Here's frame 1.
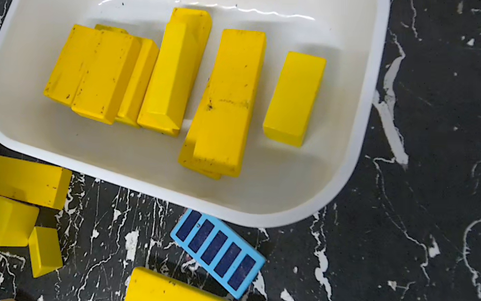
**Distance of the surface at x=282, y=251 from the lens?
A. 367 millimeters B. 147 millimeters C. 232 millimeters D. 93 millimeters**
C

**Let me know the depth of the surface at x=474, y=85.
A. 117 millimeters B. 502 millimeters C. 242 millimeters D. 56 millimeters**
C

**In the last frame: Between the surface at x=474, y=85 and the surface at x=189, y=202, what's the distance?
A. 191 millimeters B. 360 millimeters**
A

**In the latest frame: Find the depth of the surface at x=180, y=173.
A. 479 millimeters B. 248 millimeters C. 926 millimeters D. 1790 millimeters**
B

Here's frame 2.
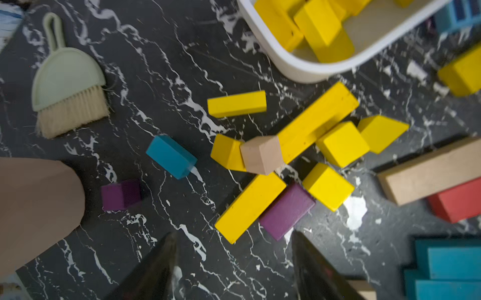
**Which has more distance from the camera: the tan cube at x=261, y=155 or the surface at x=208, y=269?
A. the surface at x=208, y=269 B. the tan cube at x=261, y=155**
A

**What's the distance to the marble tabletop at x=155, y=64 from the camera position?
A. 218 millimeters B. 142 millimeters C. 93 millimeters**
A

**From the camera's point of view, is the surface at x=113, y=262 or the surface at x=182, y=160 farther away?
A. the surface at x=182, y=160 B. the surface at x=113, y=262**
B

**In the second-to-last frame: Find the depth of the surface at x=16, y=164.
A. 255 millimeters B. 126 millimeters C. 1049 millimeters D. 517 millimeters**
A

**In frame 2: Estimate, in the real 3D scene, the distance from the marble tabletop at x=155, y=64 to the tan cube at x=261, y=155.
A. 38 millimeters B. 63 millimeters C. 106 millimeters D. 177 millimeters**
D

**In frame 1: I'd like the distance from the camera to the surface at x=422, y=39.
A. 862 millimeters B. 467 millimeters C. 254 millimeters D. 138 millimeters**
C

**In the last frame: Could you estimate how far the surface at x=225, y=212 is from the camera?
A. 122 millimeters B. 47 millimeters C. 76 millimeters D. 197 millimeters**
D

